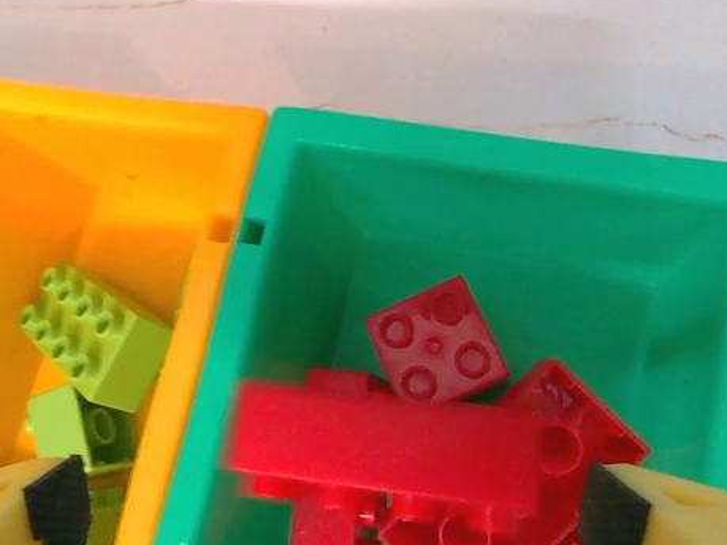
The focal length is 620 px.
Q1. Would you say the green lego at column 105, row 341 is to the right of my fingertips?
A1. no

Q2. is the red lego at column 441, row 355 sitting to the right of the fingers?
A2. yes

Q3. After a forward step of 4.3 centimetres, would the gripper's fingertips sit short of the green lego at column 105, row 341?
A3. yes

